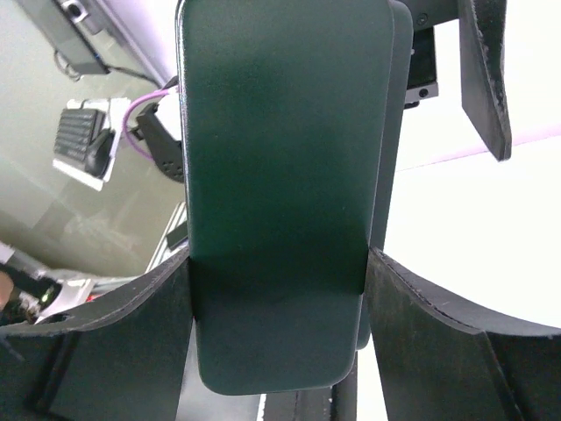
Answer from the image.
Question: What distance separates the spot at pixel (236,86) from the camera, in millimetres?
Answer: 110

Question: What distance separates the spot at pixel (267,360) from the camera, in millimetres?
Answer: 146

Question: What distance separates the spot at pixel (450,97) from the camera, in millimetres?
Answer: 692

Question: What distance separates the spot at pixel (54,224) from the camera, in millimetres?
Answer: 2012

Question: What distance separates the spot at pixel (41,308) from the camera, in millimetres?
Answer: 949

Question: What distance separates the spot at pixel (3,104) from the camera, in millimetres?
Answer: 1346

